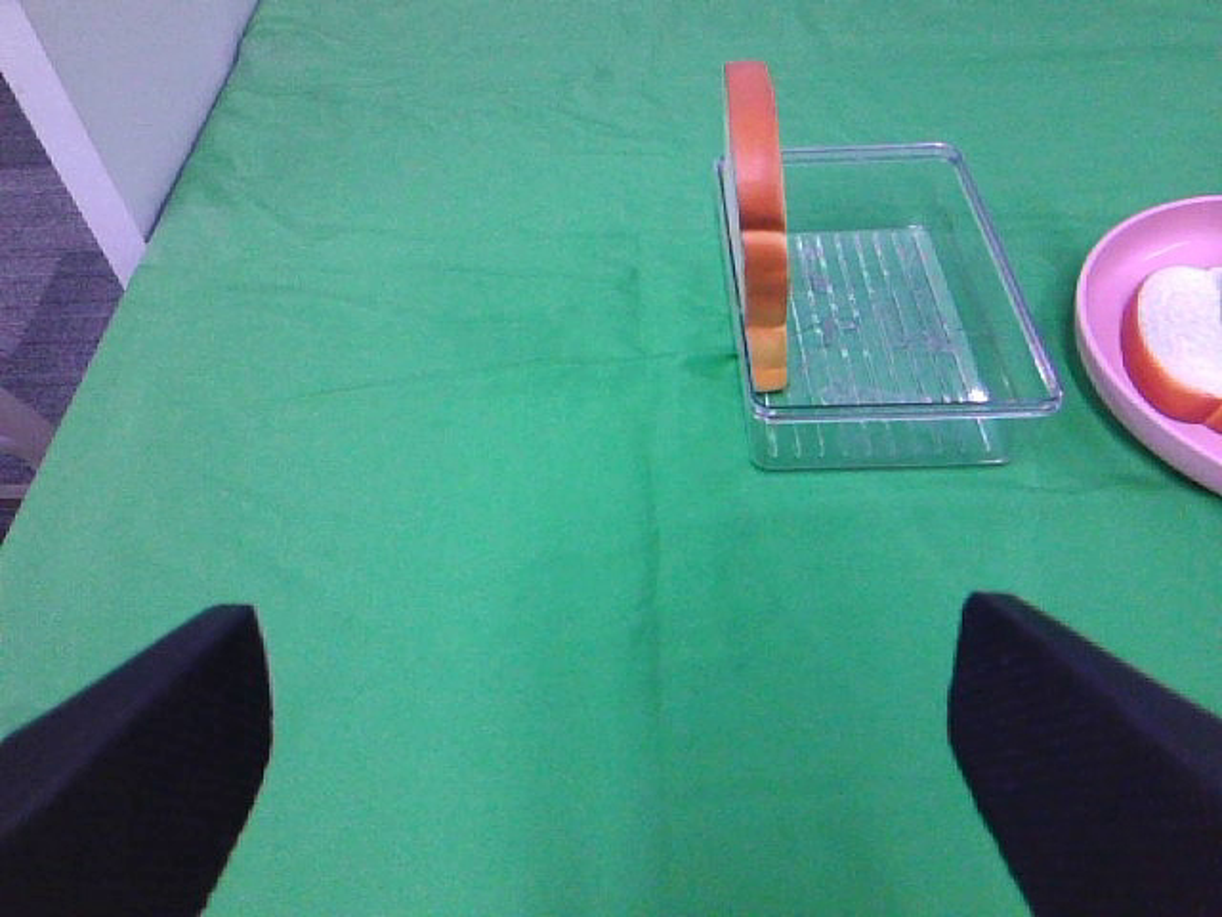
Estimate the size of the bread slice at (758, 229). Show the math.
Actual size: about 15.2 cm
Opposite edges: (746, 61), (771, 390)
Size in the image = sqrt((771 - 746)^2 + (390 - 61)^2) = 330 px
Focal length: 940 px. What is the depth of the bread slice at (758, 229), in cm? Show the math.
Distance = focal length * actual size / size in the image = 940 * 15.2 / 330 = 43.3 cm
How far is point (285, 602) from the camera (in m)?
0.41
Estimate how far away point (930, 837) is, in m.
0.34
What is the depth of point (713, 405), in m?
0.47
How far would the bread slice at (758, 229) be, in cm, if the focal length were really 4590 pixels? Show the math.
Distance = focal length * actual size / size in the image = 4590 * 15.2 / 330 = 211.4 cm
